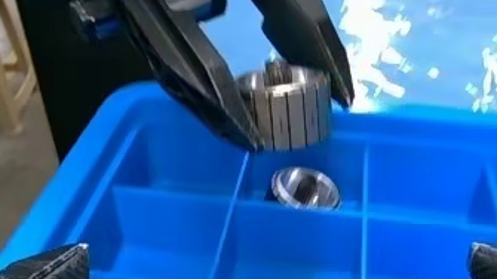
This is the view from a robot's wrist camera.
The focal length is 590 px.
Write the position of the metal roller relative to the camera as x, y, z, in meters, using the axes x right, y down, z forward. 0.025, -0.035, 0.191
